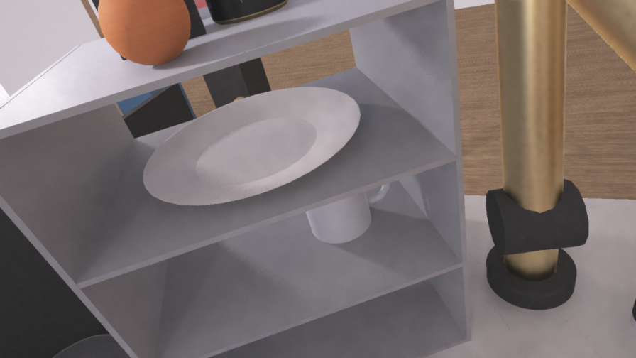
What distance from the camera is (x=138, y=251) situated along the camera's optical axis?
0.383m

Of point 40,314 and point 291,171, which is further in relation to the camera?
point 40,314

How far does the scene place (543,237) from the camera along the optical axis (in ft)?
1.649

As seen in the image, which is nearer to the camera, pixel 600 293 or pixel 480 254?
pixel 600 293

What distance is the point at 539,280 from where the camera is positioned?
0.560 m

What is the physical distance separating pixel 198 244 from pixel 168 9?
201 millimetres

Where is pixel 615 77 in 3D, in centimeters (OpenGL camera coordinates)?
(171.6, 58.3, -231.2)

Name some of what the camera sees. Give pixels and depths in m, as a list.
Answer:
- plate [251,145]: 0.499 m

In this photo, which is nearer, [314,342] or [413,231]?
[413,231]

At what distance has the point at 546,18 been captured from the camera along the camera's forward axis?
16.02 inches

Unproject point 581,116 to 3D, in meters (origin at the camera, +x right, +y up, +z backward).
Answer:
(1.366, 0.322, -2.077)

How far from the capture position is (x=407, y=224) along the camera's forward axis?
541 mm

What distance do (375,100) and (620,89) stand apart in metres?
2.329

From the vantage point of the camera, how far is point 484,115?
7.619 ft

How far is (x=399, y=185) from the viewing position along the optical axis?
617 millimetres

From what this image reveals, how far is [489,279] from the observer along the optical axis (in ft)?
1.981

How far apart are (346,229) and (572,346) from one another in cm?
32.3

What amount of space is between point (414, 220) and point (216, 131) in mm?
298
